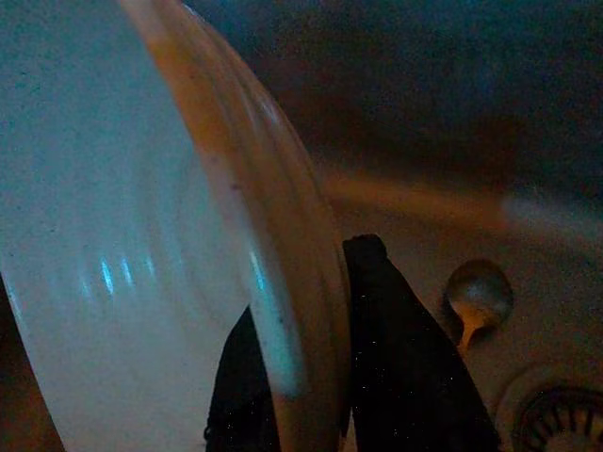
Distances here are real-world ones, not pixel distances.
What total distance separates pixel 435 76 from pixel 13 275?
0.870ft

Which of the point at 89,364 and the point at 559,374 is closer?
the point at 89,364

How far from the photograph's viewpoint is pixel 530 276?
0.280m

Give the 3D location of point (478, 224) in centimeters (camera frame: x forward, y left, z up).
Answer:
(30.4, -14.2, -0.3)

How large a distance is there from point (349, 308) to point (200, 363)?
108mm

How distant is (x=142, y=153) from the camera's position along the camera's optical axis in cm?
13.7

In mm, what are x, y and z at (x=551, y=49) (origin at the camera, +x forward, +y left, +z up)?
(220, -146, 101)

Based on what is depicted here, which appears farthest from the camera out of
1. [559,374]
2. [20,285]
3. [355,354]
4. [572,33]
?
[559,374]

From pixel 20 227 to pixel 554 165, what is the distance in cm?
31.4

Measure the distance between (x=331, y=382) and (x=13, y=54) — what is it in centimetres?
13.9

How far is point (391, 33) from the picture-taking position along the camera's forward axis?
252mm

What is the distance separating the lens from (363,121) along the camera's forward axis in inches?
11.87

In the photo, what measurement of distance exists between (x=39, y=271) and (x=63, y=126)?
0.223ft

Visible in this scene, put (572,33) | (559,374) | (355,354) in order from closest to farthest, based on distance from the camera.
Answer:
(355,354)
(572,33)
(559,374)

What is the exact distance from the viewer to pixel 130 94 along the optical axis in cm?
12.2

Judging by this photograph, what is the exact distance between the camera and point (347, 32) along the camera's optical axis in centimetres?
26.1

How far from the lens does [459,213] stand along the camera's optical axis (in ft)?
1.017

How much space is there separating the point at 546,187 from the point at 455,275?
0.300ft

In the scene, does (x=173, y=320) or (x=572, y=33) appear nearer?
(x=173, y=320)

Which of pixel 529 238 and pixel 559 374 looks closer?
pixel 559 374

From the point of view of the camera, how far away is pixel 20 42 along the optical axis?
0.384 ft

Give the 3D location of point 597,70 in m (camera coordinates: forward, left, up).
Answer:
(0.216, -0.169, 0.087)

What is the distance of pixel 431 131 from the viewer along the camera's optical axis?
0.283 meters
